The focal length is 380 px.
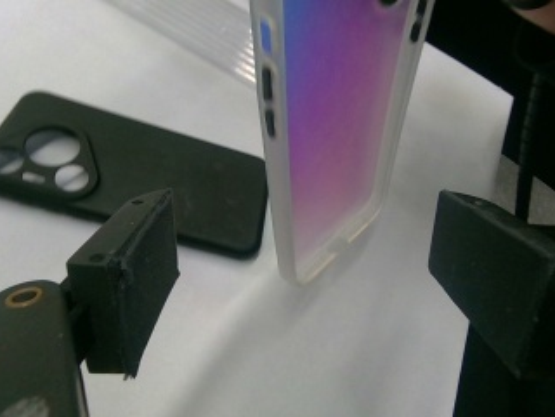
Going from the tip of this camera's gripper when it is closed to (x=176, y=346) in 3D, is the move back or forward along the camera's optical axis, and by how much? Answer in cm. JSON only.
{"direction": "forward", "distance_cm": 7.8}

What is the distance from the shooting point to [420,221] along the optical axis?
0.293 metres

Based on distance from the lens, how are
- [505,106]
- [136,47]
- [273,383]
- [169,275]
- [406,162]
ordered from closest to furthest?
[169,275], [273,383], [136,47], [406,162], [505,106]

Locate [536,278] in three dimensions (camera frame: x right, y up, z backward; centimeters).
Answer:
(4.6, -1.3, -6.9)

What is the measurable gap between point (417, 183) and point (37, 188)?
0.272m

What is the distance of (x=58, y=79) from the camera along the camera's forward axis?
0.831 ft

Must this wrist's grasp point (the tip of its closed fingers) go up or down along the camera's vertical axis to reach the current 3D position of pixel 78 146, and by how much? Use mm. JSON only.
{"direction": "up", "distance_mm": 40}

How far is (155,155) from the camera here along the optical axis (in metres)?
0.234

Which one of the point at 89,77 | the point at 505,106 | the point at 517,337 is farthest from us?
the point at 505,106

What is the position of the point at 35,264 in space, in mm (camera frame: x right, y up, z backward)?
(-124, -29, -188)

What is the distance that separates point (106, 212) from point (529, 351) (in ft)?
0.643

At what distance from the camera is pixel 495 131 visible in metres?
0.396

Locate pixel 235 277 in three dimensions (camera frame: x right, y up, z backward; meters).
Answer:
(-0.025, -0.040, -0.220)

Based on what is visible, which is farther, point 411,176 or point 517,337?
point 411,176

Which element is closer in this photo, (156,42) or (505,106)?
(156,42)

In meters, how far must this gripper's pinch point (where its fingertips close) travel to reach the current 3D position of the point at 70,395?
0.076

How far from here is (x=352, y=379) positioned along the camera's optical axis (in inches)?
8.33

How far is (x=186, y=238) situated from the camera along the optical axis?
0.215 meters

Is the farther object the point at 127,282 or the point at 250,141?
the point at 250,141

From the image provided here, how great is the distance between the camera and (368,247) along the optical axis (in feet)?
0.864

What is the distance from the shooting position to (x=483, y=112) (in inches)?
16.03

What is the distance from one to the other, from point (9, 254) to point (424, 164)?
0.307 m

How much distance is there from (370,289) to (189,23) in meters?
0.269

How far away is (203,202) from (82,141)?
3.19 inches

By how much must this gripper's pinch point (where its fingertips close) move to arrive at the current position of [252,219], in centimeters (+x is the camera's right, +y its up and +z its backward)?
(-2.2, -0.5, -12.1)

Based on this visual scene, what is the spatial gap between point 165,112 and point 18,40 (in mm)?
115

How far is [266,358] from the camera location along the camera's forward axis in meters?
0.202
